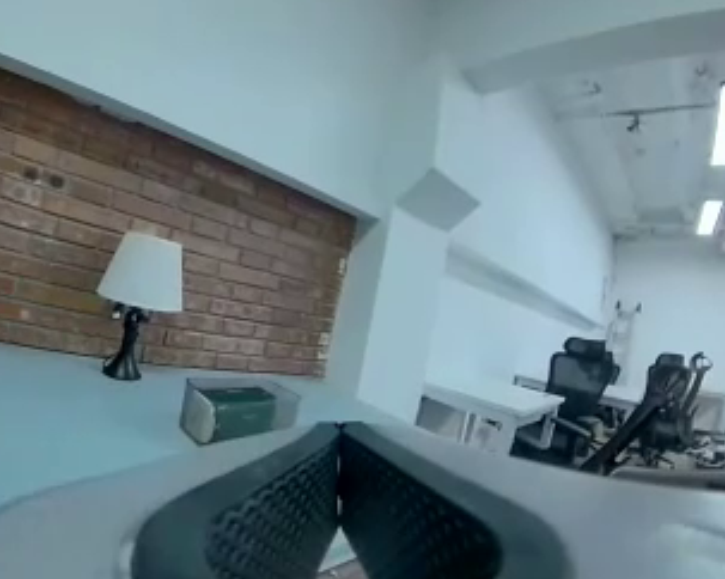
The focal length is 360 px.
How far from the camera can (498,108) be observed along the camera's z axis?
206.9 centimetres

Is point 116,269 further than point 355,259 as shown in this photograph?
No

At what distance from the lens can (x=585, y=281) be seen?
154.53 inches

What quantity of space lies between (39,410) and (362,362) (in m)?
1.012

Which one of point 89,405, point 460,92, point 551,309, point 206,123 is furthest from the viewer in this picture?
point 551,309

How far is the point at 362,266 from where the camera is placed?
141.8 centimetres

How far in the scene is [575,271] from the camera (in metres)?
3.579

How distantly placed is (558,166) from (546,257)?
916mm

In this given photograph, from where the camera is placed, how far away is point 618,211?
15.365 feet

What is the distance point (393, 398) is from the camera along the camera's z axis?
4.855ft

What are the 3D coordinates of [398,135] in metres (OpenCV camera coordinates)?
(0.150, -0.622, 1.371)

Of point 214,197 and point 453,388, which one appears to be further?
point 453,388

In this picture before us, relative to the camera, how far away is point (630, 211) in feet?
15.004

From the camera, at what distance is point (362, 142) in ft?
4.236

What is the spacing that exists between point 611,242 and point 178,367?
6277 mm

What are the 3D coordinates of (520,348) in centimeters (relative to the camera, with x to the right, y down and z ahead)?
(138.6, 53.1, 306.4)

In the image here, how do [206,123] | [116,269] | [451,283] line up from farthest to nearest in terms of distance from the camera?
1. [451,283]
2. [206,123]
3. [116,269]

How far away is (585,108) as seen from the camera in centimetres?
261.0

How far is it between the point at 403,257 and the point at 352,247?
0.210m

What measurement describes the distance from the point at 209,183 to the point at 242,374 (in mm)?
639

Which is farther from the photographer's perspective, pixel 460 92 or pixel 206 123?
pixel 460 92

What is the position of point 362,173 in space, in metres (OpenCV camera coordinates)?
(0.002, -0.434, 1.303)

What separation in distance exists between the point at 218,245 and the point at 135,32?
2.166 feet
